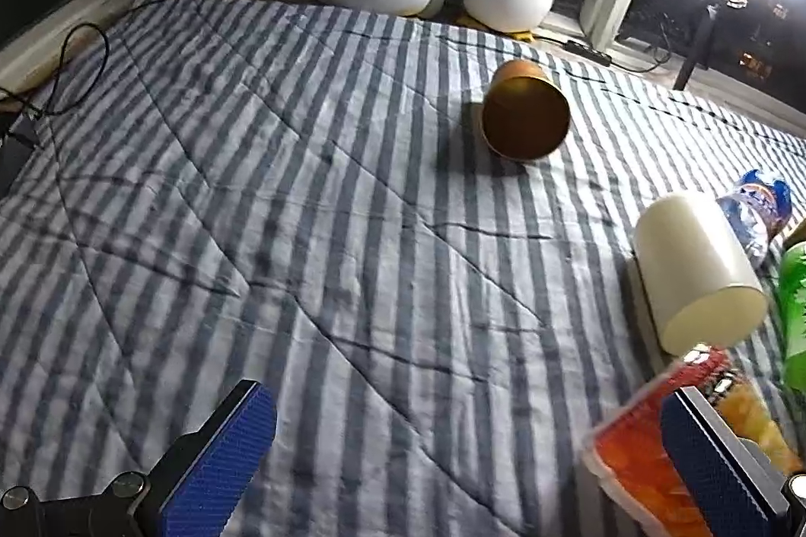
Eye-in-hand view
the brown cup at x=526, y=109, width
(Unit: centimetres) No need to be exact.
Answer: 7 centimetres
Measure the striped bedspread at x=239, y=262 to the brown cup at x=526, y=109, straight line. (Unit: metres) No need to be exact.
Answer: 0.24 metres
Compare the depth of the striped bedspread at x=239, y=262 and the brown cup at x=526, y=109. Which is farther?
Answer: the brown cup
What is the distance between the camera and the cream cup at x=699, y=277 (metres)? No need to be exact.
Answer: 0.25 metres
